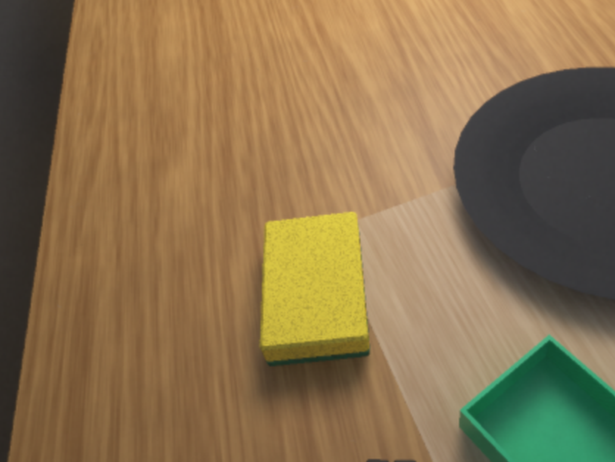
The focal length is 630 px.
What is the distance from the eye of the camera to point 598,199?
0.451 meters

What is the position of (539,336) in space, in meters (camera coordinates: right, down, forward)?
(0.146, 0.066, 0.398)

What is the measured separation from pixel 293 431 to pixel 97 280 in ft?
0.643

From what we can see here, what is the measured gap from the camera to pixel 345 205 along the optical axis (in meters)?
0.492

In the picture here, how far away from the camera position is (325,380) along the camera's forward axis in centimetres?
40.4

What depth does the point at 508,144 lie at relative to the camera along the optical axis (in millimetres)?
492

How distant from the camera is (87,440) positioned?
0.406 metres

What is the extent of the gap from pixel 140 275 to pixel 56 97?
82.0 centimetres

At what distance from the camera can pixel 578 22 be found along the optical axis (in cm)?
58.9

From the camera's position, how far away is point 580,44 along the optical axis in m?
0.568

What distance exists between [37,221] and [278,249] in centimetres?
65.9

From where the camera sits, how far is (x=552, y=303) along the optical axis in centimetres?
41.0

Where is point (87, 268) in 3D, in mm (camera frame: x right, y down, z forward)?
(-167, 28, 494)
